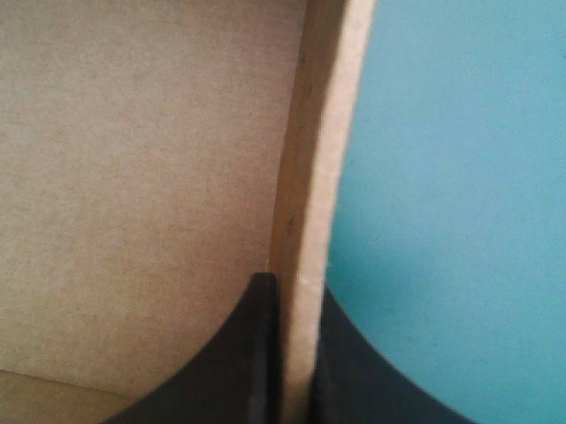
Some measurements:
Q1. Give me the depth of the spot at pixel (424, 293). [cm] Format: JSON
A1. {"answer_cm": 17.3}

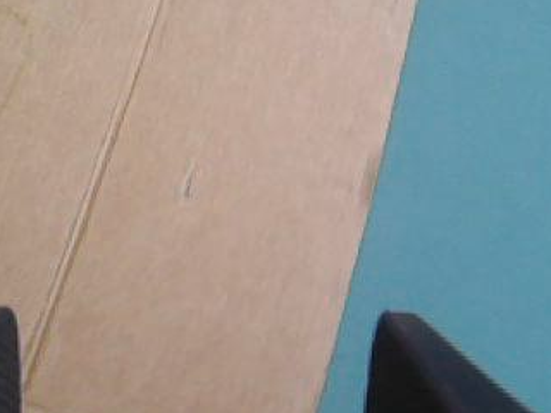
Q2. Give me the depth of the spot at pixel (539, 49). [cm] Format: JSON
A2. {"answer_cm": 35.6}

